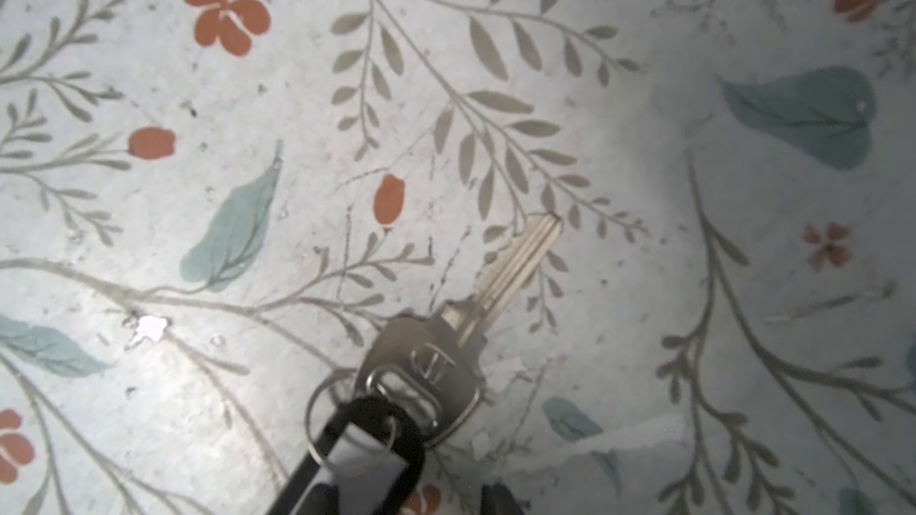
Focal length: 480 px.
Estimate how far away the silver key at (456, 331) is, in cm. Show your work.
Actual size: about 4.8 cm
Edges: (401, 404), (547, 214)
Apparent size = sqrt((547 - 401)^2 + (404 - 214)^2) = 240 px
Depth = focal length * actual size / apparent size = 480 * 4.8 / 240 = 9.6 cm
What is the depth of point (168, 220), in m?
0.098
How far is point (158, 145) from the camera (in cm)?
9.7
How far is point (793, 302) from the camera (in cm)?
10.1
